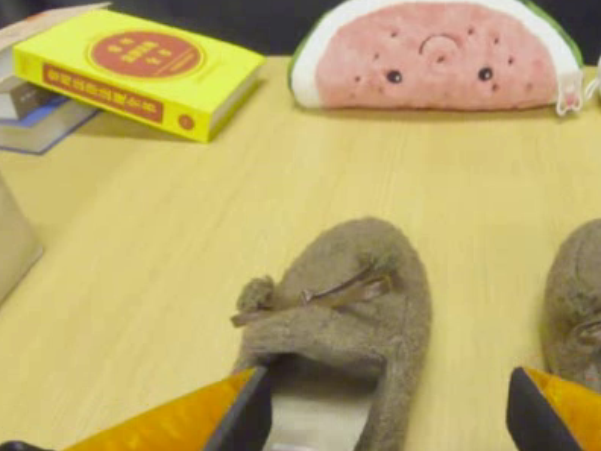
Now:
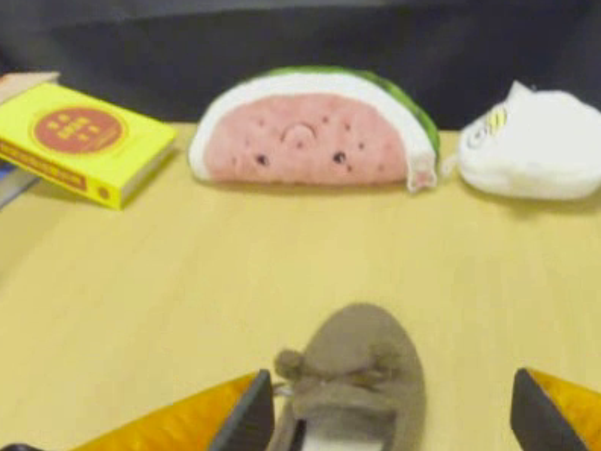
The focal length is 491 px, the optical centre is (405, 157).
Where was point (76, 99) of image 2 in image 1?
[138, 24]
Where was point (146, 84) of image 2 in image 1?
[211, 16]
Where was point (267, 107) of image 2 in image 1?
[400, 15]
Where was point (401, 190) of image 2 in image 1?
[548, 115]
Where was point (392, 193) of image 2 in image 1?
[537, 118]
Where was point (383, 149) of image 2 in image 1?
[533, 66]
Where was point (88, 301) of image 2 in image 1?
[189, 252]
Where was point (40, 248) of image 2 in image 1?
[105, 195]
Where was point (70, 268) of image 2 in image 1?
[152, 212]
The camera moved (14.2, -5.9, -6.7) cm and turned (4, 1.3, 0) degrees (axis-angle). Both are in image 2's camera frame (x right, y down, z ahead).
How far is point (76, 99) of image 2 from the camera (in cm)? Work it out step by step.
Match in image 1: (138, 24)
Lens distortion: too large to triangulate
Depth by eye ≈ 63.0 cm
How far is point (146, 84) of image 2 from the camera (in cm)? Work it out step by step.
Match in image 1: (211, 16)
Lens distortion: too large to triangulate
Depth by eye ≈ 86.1 cm
